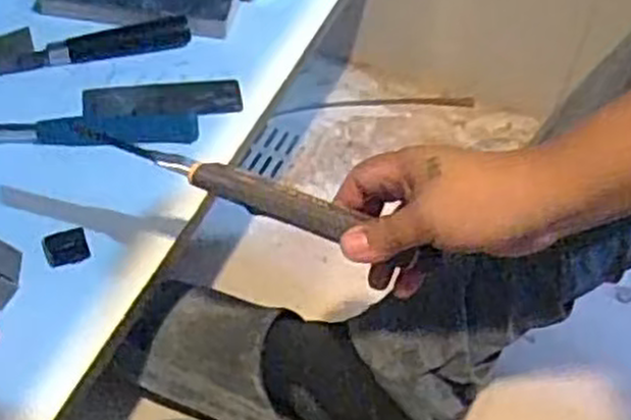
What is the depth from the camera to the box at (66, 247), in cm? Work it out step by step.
Opposite edges: (44, 255), (88, 242)
Actual size across the view ≈ 3.4 cm
Apparent size = √((88 − 44)² + (255 − 242)²) = 46 px
Focal length ≈ 800 px
Depth = focal length × actual size / apparent size = 800 × 3.4 / 46 = 59.1 cm
